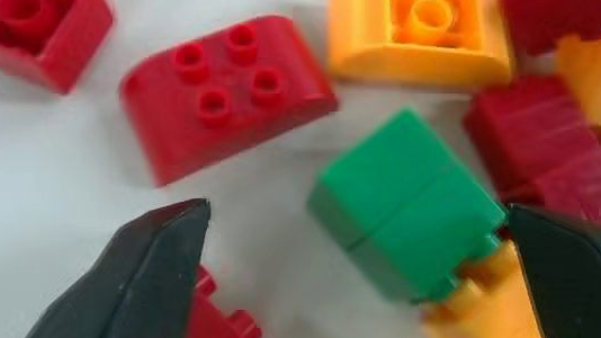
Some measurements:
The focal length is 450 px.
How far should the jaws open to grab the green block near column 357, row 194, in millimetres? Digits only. 18
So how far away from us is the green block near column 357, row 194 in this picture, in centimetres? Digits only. 10.6
